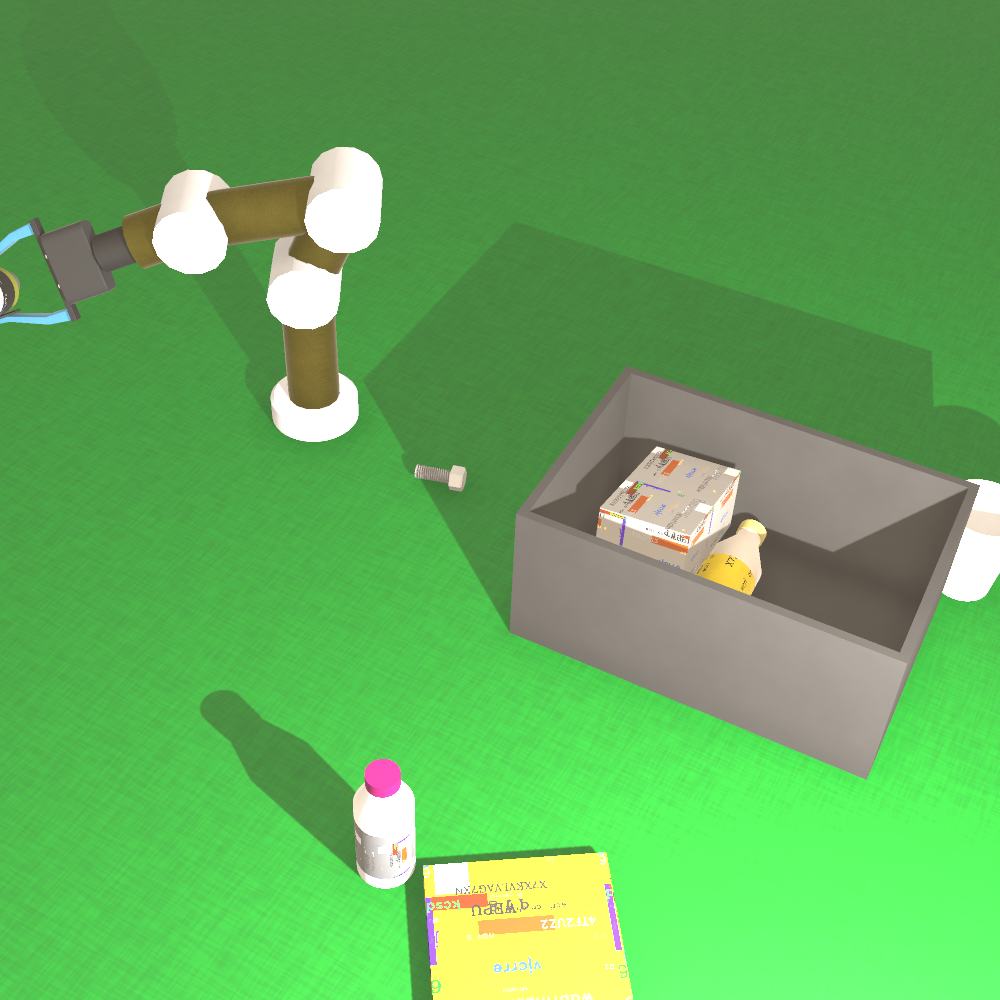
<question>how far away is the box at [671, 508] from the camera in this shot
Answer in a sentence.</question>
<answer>From where the picture was taken, the box at [671, 508] is about 1.4 metres away.</answer>
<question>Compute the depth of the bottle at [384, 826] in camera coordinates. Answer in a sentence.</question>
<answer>The bottle at [384, 826] appears at a camera distance of 1.2 metres.</answer>
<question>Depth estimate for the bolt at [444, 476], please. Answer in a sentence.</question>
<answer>From the viewpoint of this photo, the bolt at [444, 476] is 1.6 metres away.</answer>
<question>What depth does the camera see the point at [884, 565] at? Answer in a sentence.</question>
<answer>The point at [884, 565] is at a depth of 1.5 metres.</answer>
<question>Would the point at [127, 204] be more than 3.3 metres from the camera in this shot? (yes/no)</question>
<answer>No.</answer>
